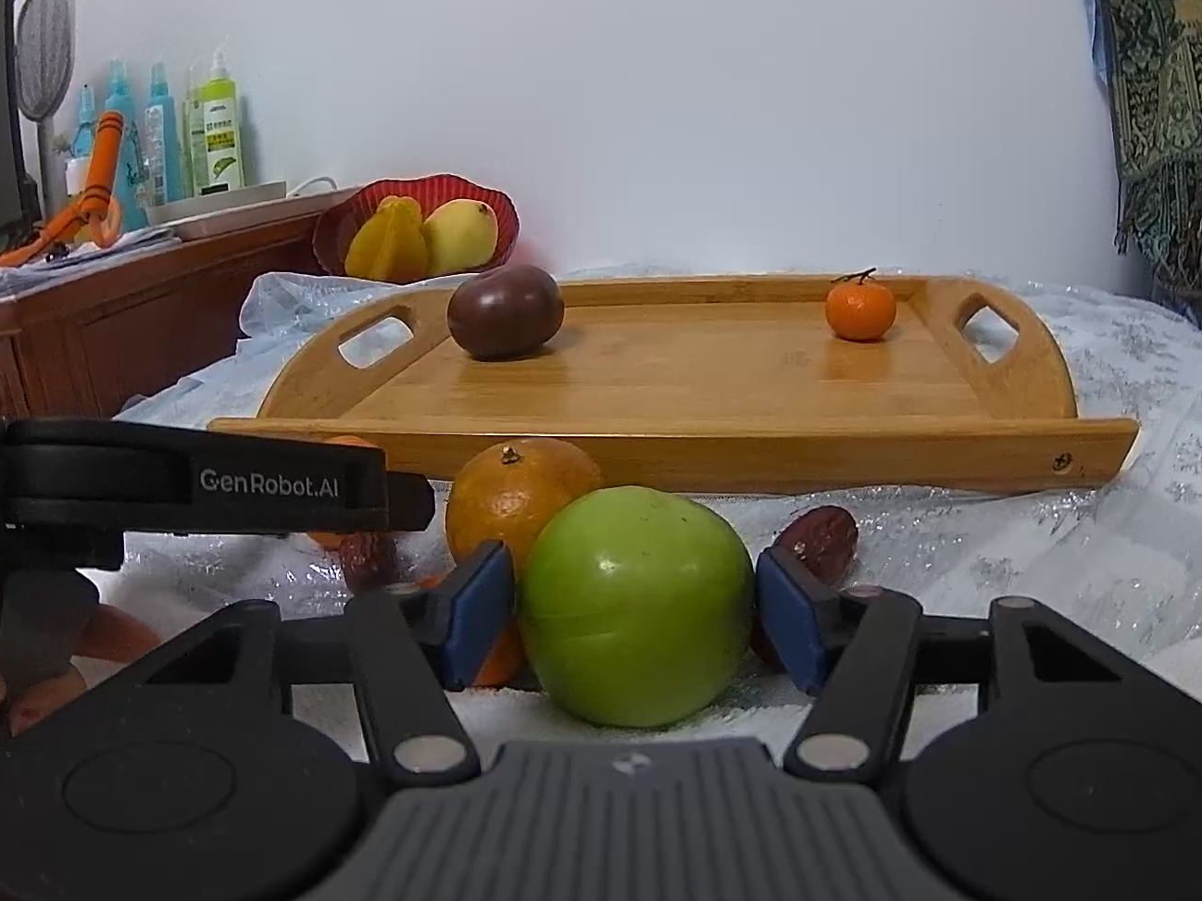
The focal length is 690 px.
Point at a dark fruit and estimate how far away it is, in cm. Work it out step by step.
Location: (506, 310)
Edges: (450, 331), (560, 294)
Span in pixels = √((560 - 450)² + (331 - 294)²) = 116 px
Physical span ≈ 6.6 cm
Distance = focal length × physical span / span in pixels = 690 × 6.6 / 116 = 39.3 cm
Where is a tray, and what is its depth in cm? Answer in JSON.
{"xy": [712, 381], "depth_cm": 32.9}
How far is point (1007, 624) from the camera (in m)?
0.080
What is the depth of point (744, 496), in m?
0.238
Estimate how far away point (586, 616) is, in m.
0.121
